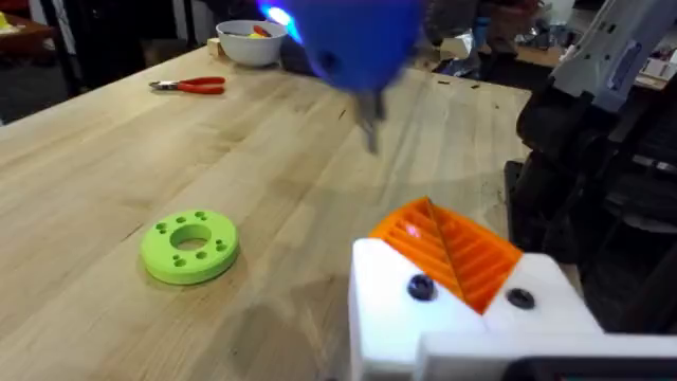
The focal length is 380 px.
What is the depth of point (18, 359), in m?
0.283
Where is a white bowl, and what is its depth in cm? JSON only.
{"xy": [252, 41], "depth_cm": 78.5}
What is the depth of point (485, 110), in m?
0.754
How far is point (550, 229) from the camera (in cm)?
42.4
